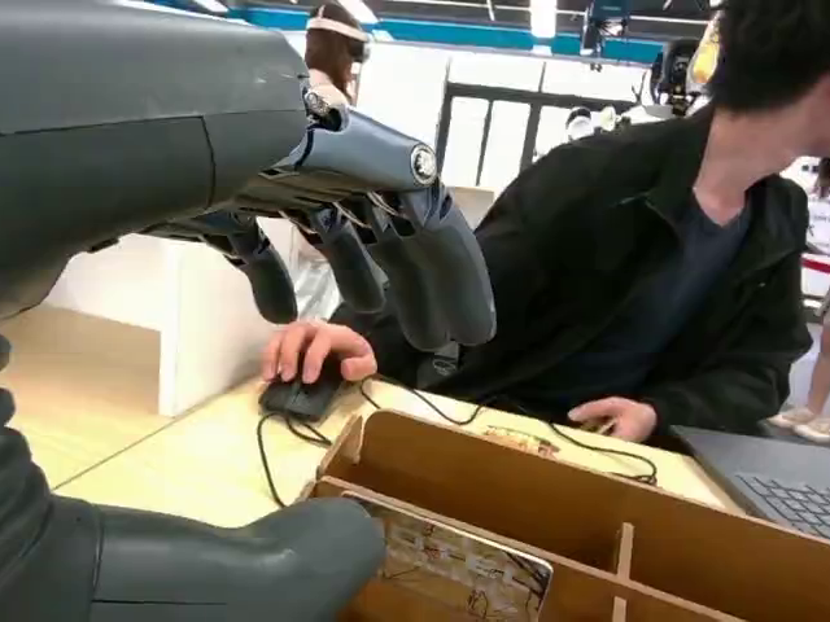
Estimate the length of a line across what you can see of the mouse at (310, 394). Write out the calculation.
Real size ≈ 7.5 cm
Opposite edges: (270, 412), (344, 380)
Apparent size = √((344 - 270)² + (412 - 380)²) = 81 px
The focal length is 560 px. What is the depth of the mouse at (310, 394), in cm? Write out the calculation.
Depth = focal length · real size / apparent size = 560 · 7.5 / 81 = 51.9 cm
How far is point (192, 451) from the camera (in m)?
0.41
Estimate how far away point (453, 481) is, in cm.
19.9
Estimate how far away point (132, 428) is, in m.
0.43
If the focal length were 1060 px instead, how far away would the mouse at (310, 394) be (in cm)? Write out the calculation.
Depth = focal length · real size / apparent size = 1060 · 7.5 / 81 = 98.1 cm
